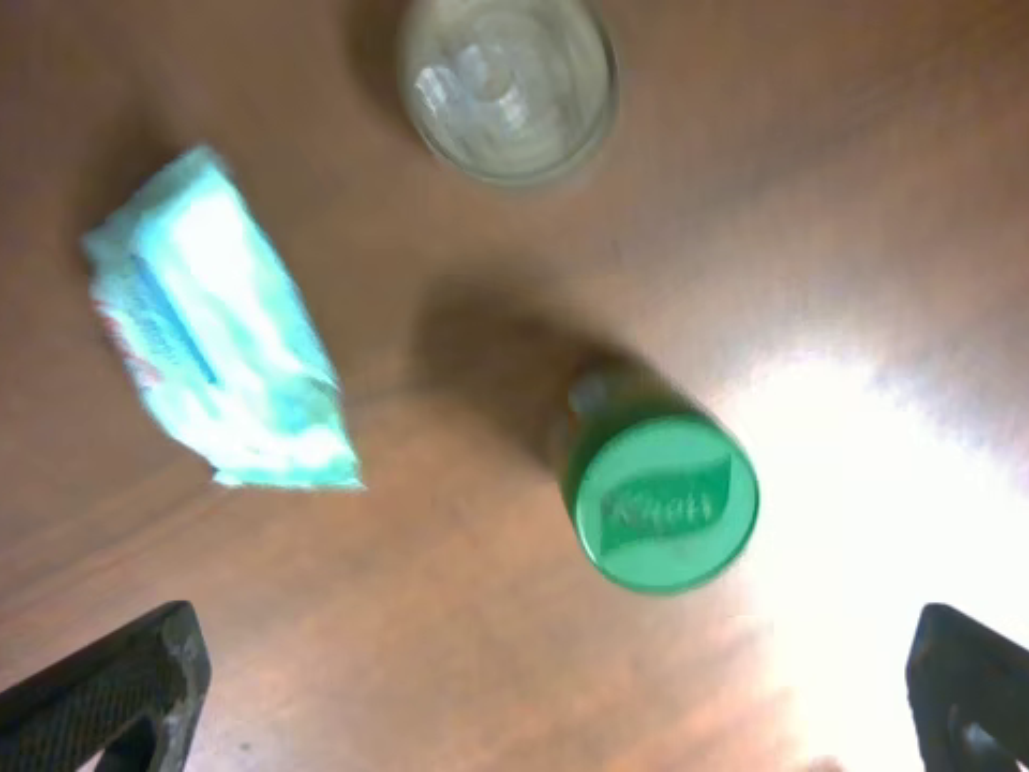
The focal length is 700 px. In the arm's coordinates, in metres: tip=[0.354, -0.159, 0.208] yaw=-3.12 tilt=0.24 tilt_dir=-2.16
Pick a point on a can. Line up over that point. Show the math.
Can: at (657, 470)
Spot straight below the gripper: (494, 351)
Error right in the picture ≈ 0.050 m
Error up in the picture ≈ -0.026 m
Picture right, in the arm's axes = (cos(yaw), sin(yaw)) = (cos(-3.12), sin(-3.12)) = (-1.000, -0.022)
Picture up, in the arm's axes = (-sin(yaw), cos(yaw)) = (0.022, -1.000)
Move = error right × picture right + error up × picture up = 0.050 × (-1.000, -0.022) + (-0.026) × (0.022, -1.000) = (-0.051, 0.025) m
Goal = tip + move = (0.354, -0.159) + (-0.051, 0.025) = (0.303, -0.134) m
Length of the move = √((-0.051)² + 0.025²) = 0.057 m
Lined up already (within 0.02 m)? 0.057 ≥ 0.02, so no
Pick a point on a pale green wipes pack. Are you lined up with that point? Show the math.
Pale green wipes pack: at (194, 290)
Spot straight below the gripper: (494, 351)
Error right in the picture ≈ -0.104 m
Error up in the picture ≈ 0.031 m
Picture right, in the arm's axes = (cos(yaw), sin(yaw)) = (cos(-3.12), sin(-3.12)) = (-1.000, -0.022)
Picture up, in the arm's axes = (-sin(yaw), cos(yaw)) = (0.022, -1.000)
Move = error right × picture right + error up × picture up = -0.104 × (-1.000, -0.022) + 0.031 × (0.022, -1.000) = (0.105, -0.029) m
Goal = tip + move = (0.354, -0.159) + (0.105, -0.029) = (0.459, -0.188) m
Length of the move = √(0.105² + (-0.029)²) = 0.109 m
Lined up (within 0.02 m)? 0.109 ≥ 0.02, so no
